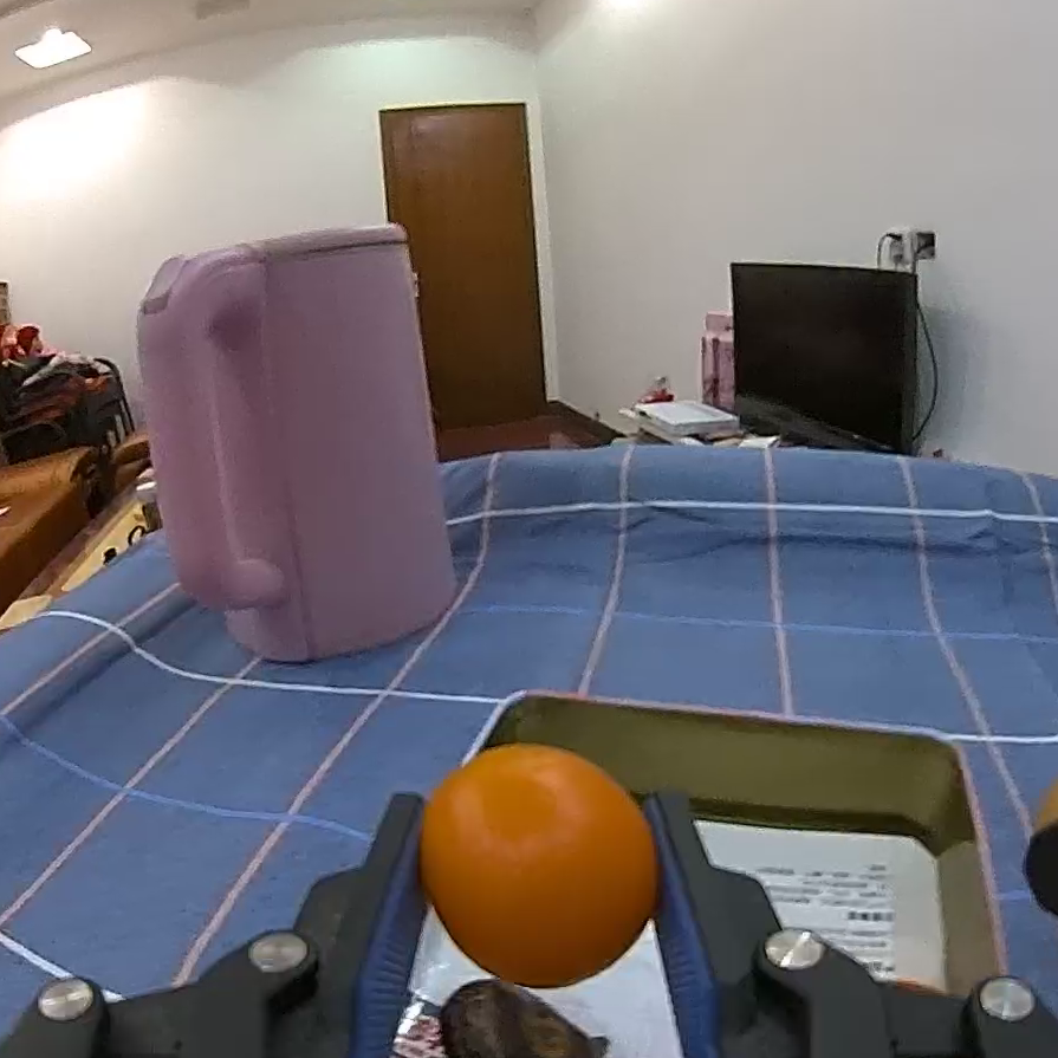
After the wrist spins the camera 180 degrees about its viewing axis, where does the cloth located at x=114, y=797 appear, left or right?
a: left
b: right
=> b: right
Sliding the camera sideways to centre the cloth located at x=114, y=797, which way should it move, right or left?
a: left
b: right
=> a: left
